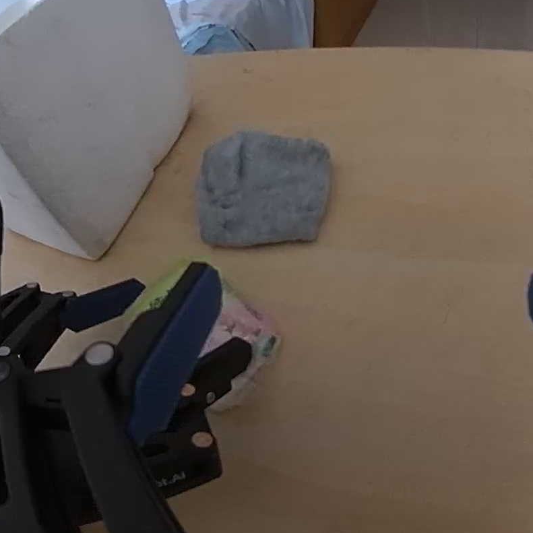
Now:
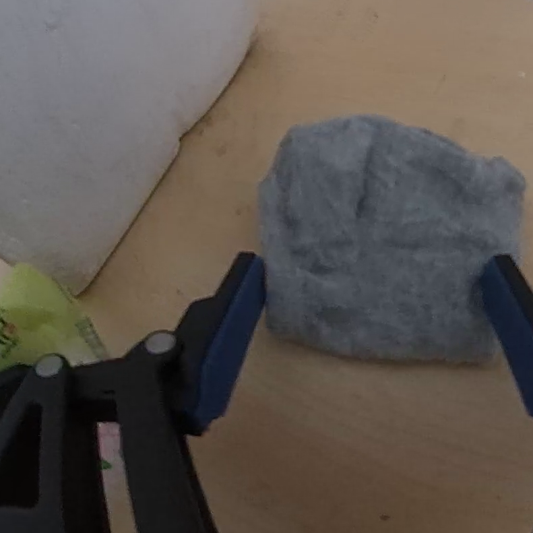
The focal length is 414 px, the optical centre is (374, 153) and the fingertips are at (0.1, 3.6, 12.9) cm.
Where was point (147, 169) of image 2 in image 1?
[137, 184]
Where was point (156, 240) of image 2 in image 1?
[145, 219]
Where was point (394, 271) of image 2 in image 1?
[259, 200]
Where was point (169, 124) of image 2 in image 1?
[146, 158]
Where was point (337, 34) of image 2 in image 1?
[241, 97]
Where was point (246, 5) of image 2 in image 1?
[183, 87]
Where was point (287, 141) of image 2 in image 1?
[206, 152]
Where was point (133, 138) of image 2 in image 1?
[128, 165]
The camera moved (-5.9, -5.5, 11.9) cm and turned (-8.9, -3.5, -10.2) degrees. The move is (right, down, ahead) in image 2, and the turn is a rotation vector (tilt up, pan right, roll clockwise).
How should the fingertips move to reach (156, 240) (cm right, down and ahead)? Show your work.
Same point in image 1: (145, 219)
Lens distortion: large, but it has little effect on this depth
Corrected for the turn = (145, 219) rotated by (8.9, 3.5, 10.2) degrees = (176, 116)
Shift in y = 116 - 240 = -124 px
Pixels from centre = 116 - 153 = -37 px
Depth = (focal length · move down - pixels from centre · move ahead) / shift = (414 · (-5.5) - (-37) · 11.9) / (-124) = (-2277 - (-440.3)) / (-124) = -1836.7 / (-124) = 14.8 cm
Right of the camera ≈ -8.8 cm
Down from the camera ≈ 3.5 cm
From the fingertips = (right, down, depth) - fingertips = (-8.8, 3.5, 14.8) - (0.1, 3.6, 12.9) = (-8.9, -0.1, 1.9) cm
Between the fingers? no
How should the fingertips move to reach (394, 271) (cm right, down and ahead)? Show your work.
Same point in image 1: (259, 200)
Lens distortion: small
Corrected for the turn = (259, 200) rotated by (8.9, 3.5, 10.2) degrees = (285, 117)
Shift in y = 117 - 271 = -154 px
Pixels from centre = 117 - 153 = -36 px
Depth = (focal length · move down - pixels from centre · move ahead) / shift = (414 · (-5.5) - (-36) · 11.9) / (-154) = (-2277 - (-428.4)) / (-154) = -1848.6 / (-154) = 12.0 cm
Right of the camera = (x - centre x) · depth / focal length = (394 - 374) · 12.0 / 414 = 0.6 cm
Down from the camera = (y - centre y) · depth / focal length = (271 - 153) · 12.0 / 414 = 3.4 cm
From the fingertips = (right, down, depth) - fingertips = (0.6, 3.4, 12.0) - (0.1, 3.6, 12.9) = (0.5, -0.2, -0.9) cm
Between the fingers? yes
